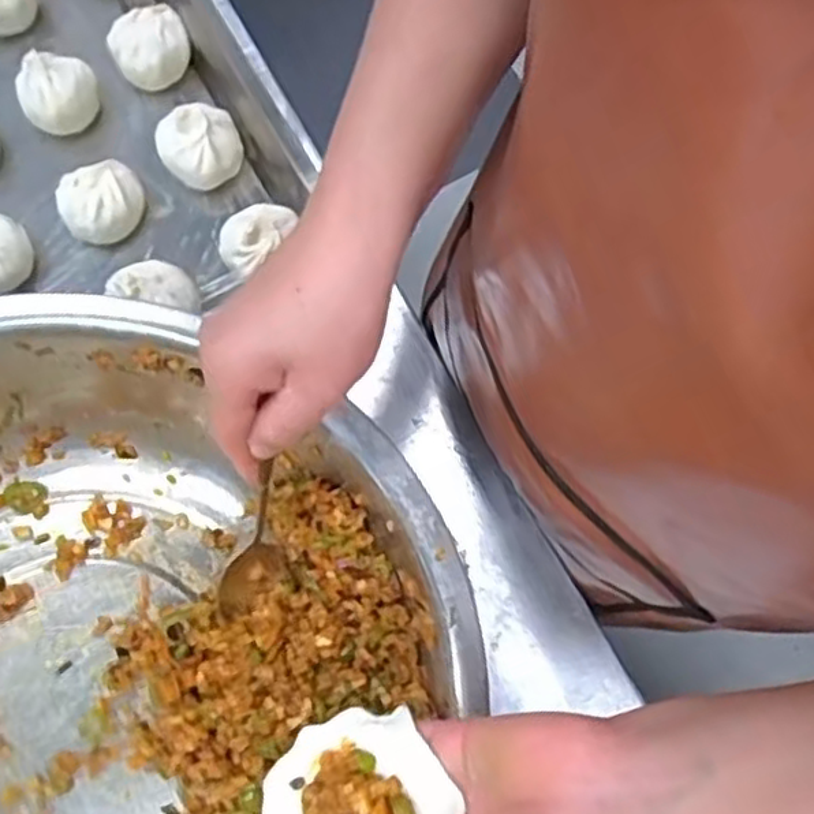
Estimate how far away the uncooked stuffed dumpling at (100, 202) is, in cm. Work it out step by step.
Endpoints: (55, 201), (145, 201)
Actual size ≈ 6.0 cm
Size in pixels = 145 - 55 = 90 px
Focal length ≈ 840 px
Depth = focal length * actual size / size in pixels = 840 * 6.0 / 90 = 56.0 cm
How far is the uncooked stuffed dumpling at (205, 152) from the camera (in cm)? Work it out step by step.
Endpoints: (155, 147), (244, 147)
Actual size ≈ 5.9 cm
Size in pixels = 244 - 155 = 89 px
Depth = focal length * actual size / size in pixels = 840 * 5.9 / 89 = 55.7 cm
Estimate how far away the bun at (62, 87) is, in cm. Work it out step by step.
Endpoints: (57, 54), (57, 136)
Actual size ≈ 5.6 cm
Size in pixels = 136 - 54 = 82 px
Depth = focal length * actual size / size in pixels = 840 * 5.6 / 82 = 57.4 cm
